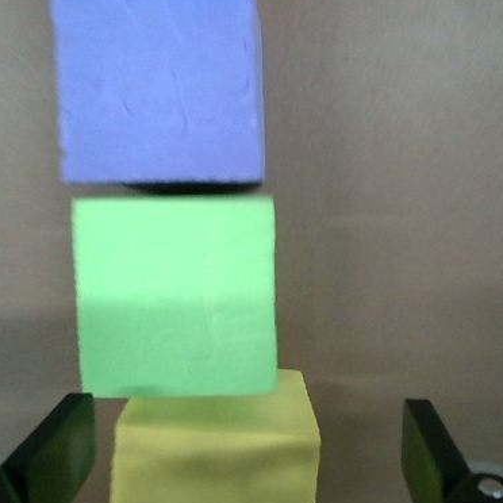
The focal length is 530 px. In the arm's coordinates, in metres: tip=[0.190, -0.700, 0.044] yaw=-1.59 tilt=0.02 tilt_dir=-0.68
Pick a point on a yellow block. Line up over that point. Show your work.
Yellow block: pixel (214, 471)
Where the gripper would land: (249, 424)
Gap right in the picture: about -0.010 m
Gap up in the picture: about -0.007 m
Picture right, in the arm's axes = (cos(yaw), sin(yaw)) = (cos(-1.59), sin(-1.59)) = (-0.019, -1.000)
Picture up, in the arm's axes = (-sin(yaw), cos(yaw)) = (1.000, -0.019)
Move = gap right * picture right + gap up * picture up = -0.010 * (-0.019, -1.000) + (-0.007) * (1.000, -0.019) = (-0.007, 0.010) m
Target = tip + move = (0.190, -0.700) + (-0.007, 0.010) = (0.183, -0.690) m
Distance to move = sqrt((-0.007)^2 + 0.010^2) = 0.012 m
Lined up before moving (within 0.02 m)? 0.012 < 0.02, so yes
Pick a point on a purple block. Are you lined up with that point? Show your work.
Purple block: pixel (160, 79)
Where the gripper would land: (249, 424)
Gap right in the picture: about -0.021 m
Gap up in the picture: about 0.104 m
Picture right, in the arm's axes = (cos(yaw), sin(yaw)) = (cos(-1.59), sin(-1.59)) = (-0.019, -1.000)
Picture up, in the arm's axes = (-sin(yaw), cos(yaw)) = (1.000, -0.019)
Move = gap right * picture right + gap up * picture up = -0.021 * (-0.019, -1.000) + 0.104 * (1.000, -0.019) = (0.104, 0.019) m
Target = tip + move = (0.190, -0.700) + (0.104, 0.019) = (0.294, -0.681) m
Distance to move = sqrt(0.104^2 + 0.019^2) = 0.106 m
Lined up (within 0.02 m)? 0.106 >= 0.02, so no
